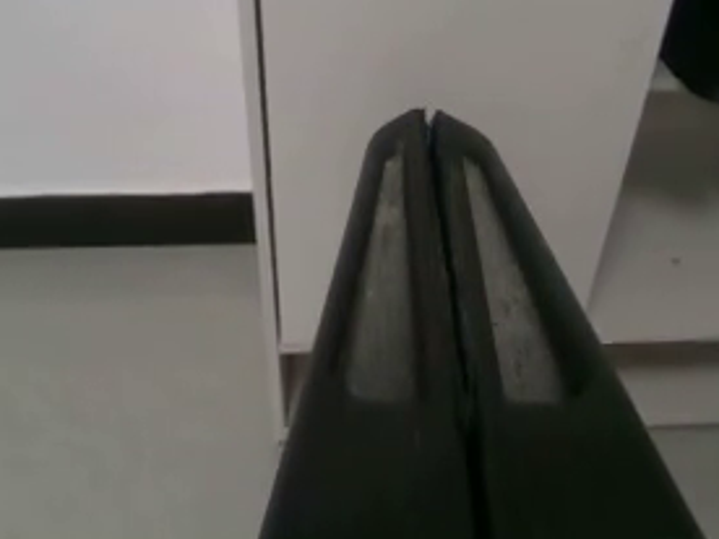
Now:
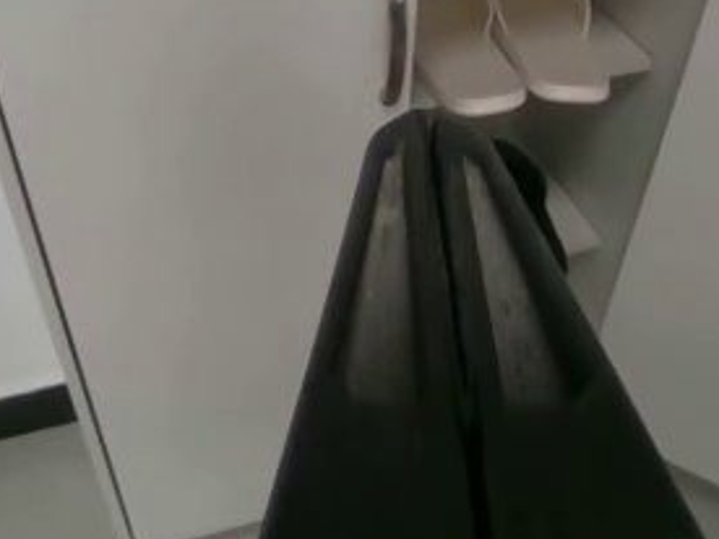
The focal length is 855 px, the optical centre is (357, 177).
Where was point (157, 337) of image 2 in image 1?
[371, 9]
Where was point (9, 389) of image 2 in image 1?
[172, 187]
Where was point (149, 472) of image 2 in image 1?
[322, 226]
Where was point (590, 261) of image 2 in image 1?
out of view
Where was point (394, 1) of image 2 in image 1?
out of view
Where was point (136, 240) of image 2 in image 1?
out of view
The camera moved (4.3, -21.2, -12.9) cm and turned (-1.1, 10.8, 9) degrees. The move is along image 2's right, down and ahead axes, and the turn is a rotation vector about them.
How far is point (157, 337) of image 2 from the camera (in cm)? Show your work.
Match in image 1: (371, 9)
Lens distortion: small
With the camera's turn undone = (371, 9) rotated by (1.1, -10.8, -9) degrees = (180, 1)
Shift in y = 1 - 337 = -336 px
Pixels from centre = 1 - 177 = -176 px
Depth = (focal length * move down - pixels from centre * move ahead) / shift = (855 * (-21.2) - (-176) * (-12.9)) / (-336) = (-18126 - 2270.4) / (-336) = -20396.4 / (-336) = 60.7 cm
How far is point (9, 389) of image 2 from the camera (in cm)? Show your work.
Match in image 1: (172, 187)
Lens distortion: small
With the camera's turn undone = (172, 187) rotated by (1.1, -10.8, -9) degrees = (-2, 214)
Shift in y = 214 - 389 = -175 px
Pixels from centre = 214 - 177 = 37 px
Depth = (focal length * move down - pixels from centre * move ahead) / shift = (855 * (-21.2) - 37 * (-12.9)) / (-175) = (-18126 - (-477.3)) / (-175) = -17648.7 / (-175) = 100.8 cm
